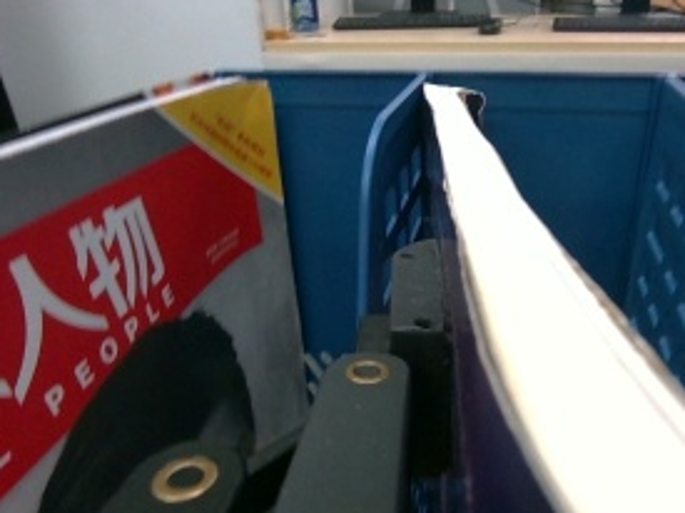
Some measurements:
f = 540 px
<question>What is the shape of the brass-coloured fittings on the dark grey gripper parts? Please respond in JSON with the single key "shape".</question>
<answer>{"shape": "circular"}</answer>
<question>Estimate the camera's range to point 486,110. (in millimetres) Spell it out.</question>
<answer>One hundred ninety-one millimetres.</answer>
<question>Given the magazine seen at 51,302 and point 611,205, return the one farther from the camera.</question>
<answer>Point 611,205.</answer>
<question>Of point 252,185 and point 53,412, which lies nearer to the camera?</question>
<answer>Point 53,412.</answer>
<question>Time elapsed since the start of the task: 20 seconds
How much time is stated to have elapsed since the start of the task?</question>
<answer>The stated elapsed time is 20 seconds.</answer>
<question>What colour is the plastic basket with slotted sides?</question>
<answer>The plastic basket is blue.</answer>
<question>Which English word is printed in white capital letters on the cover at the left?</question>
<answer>The word "PEOPLE".</answer>
